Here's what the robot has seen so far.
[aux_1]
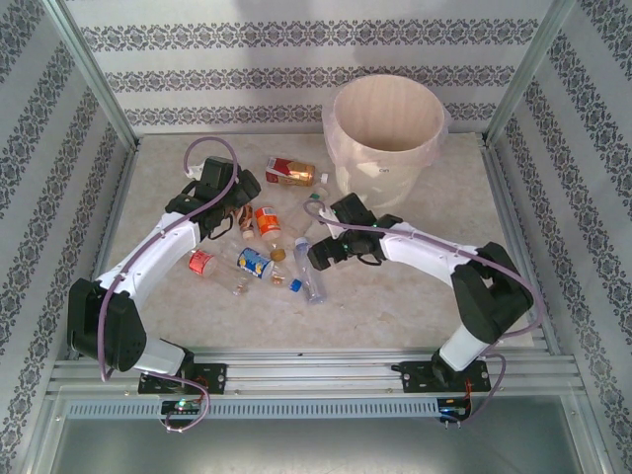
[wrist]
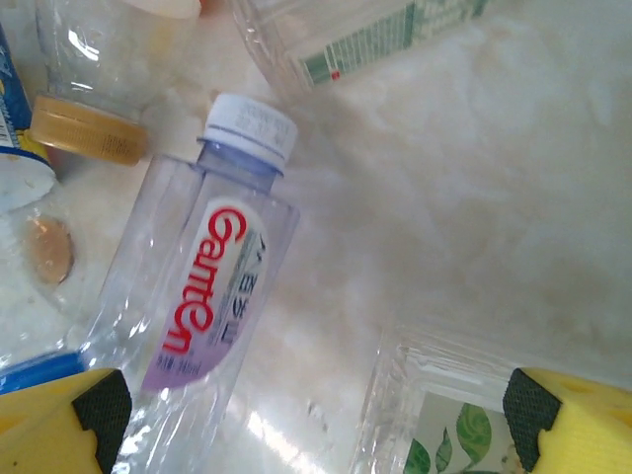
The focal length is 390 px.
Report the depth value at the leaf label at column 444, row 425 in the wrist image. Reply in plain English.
The z-distance from the camera to the leaf label at column 444, row 425 in the wrist image is 15 centimeters.
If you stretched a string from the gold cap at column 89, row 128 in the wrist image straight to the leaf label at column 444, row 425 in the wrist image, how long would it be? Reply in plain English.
Straight-line distance, the gold cap at column 89, row 128 in the wrist image to the leaf label at column 444, row 425 in the wrist image: 18 centimeters.
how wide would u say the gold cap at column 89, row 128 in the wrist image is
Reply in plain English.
In reality, the gold cap at column 89, row 128 in the wrist image is 2 centimeters wide.
